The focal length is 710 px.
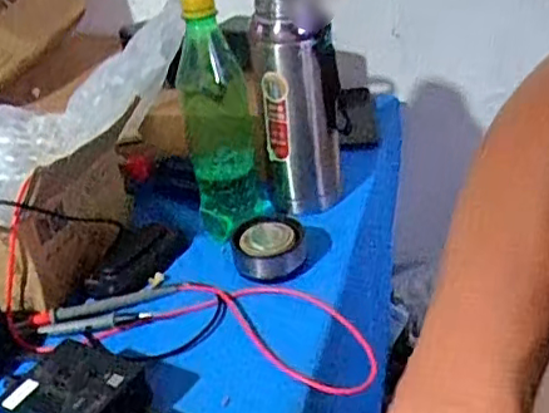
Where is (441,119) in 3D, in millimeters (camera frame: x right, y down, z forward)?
(222, -115, 936)

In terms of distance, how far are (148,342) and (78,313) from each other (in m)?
0.071

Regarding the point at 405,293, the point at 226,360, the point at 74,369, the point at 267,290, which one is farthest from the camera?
the point at 405,293

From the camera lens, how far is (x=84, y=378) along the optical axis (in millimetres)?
497

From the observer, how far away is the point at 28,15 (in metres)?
0.906

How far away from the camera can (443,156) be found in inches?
37.21

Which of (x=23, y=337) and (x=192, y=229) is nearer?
(x=23, y=337)

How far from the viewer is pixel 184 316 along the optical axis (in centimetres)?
60.5

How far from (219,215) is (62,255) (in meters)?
0.164

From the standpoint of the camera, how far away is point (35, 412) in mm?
483

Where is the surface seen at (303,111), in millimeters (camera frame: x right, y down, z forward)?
(29, -93, 691)

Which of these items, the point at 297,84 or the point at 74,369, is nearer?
the point at 74,369

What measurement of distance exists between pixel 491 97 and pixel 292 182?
0.386 metres

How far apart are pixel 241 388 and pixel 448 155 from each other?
54.7 centimetres

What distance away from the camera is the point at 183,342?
58.8cm

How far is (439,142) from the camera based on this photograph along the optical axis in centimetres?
93.8

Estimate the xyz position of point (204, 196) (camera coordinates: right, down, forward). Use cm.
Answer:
(-6.8, -1.0, 69.3)

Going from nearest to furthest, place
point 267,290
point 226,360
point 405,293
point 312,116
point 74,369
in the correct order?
point 74,369, point 226,360, point 267,290, point 312,116, point 405,293

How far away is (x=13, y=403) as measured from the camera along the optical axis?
0.487m

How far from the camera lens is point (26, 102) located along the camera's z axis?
33.82 inches

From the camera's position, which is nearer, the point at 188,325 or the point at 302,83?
the point at 188,325

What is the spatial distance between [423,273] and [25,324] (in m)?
0.576

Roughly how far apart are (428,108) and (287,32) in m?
0.332
